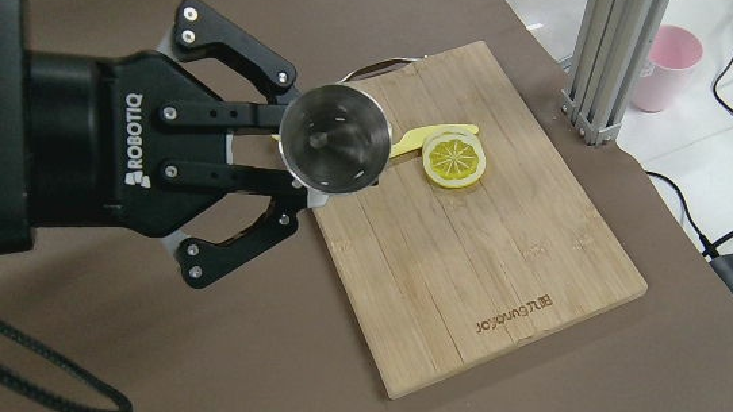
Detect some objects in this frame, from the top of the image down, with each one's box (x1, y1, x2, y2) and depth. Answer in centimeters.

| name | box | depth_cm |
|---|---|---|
| pink cup | [632, 24, 703, 112] | 74.2 |
| wooden cutting board | [314, 42, 646, 398] | 53.6 |
| yellow knife | [389, 124, 479, 158] | 60.3 |
| lemon slice | [422, 127, 486, 189] | 59.0 |

